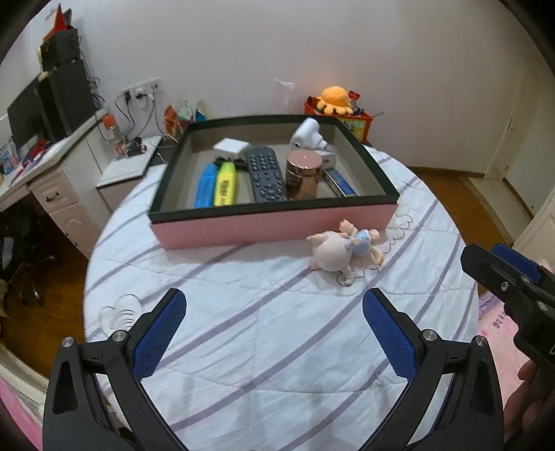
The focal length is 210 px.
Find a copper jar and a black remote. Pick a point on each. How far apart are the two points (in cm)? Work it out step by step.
Copper jar: at (303, 172), depth ≈ 25.3 cm
Black remote: at (269, 185), depth ≈ 27.4 cm
Difference in the image plane ≈ 4.4 cm
Depth difference = 27.4 − 25.3 = 2.1 cm
Total distance = √(difference in the image plane² + depth difference²) = √(4.4² + 2.1²) = 4.9 cm
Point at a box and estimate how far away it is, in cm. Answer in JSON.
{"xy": [180, 226], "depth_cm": 20.8}
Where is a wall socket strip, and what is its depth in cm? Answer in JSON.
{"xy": [149, 86], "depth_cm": 81.2}
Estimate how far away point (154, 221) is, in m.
0.201
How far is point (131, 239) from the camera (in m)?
0.241
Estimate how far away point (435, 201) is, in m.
0.295
